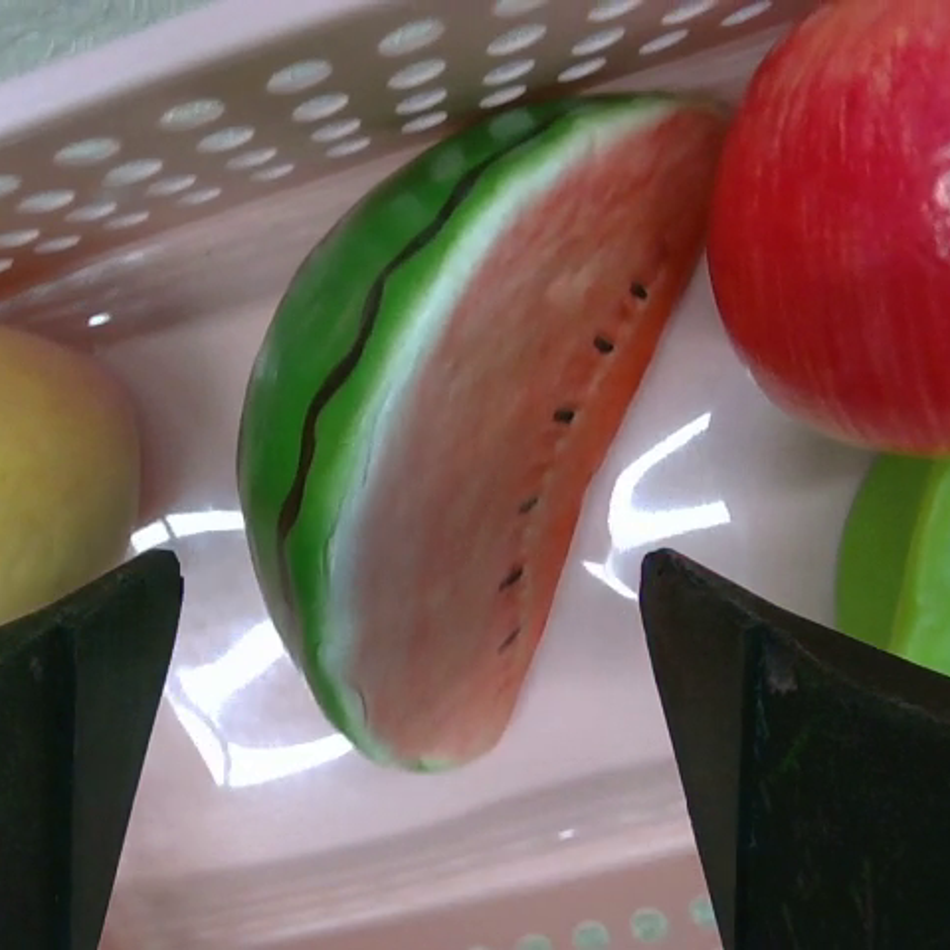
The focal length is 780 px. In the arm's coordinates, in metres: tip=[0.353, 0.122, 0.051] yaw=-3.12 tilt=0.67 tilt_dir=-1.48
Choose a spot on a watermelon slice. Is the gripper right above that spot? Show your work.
Watermelon slice: at (442, 436)
Spot straight below the gripper: (408, 567)
Gap right in the picture ≈ 0.007 m
Gap up in the picture ≈ 0.029 m
Picture right, in the arm's axes = (cos(yaw), sin(yaw)) = (cos(-3.12), sin(-3.12)) = (-1.000, -0.022)
Picture up, in the arm's axes = (-sin(yaw), cos(yaw)) = (0.022, -1.000)
Move = gap right × picture right + gap up × picture up = 0.007 × (-1.000, -0.022) + 0.029 × (0.022, -1.000) = (-0.006, -0.029) m
Target = tip + move = (0.353, 0.122) + (-0.006, -0.029) = (0.347, 0.093) m
Length of the move = √((-0.006)² + (-0.029)²) = 0.030 m
Lined up (within 0.02 m)? 0.030 ≥ 0.02, so no
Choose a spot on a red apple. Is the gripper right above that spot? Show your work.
Red apple: at (877, 238)
Spot straight below the gripper: (408, 567)
Gap right in the picture ≈ 0.064 m
Gap up in the picture ≈ 0.059 m
Picture right, in the arm's axes = (cos(yaw), sin(yaw)) = (cos(-3.12), sin(-3.12)) = (-1.000, -0.022)
Picture up, in the arm's axes = (-sin(yaw), cos(yaw)) = (0.022, -1.000)
Move = gap right × picture right + gap up × picture up = 0.064 × (-1.000, -0.022) + 0.059 × (0.022, -1.000) = (-0.063, -0.060) m
Target = tip + move = (0.353, 0.122) + (-0.063, -0.060) = (0.290, 0.062) m
Length of the move = √((-0.063)² + (-0.060)²) = 0.087 m
Lined up (within 0.02 m)? 0.087 ≥ 0.02, so no
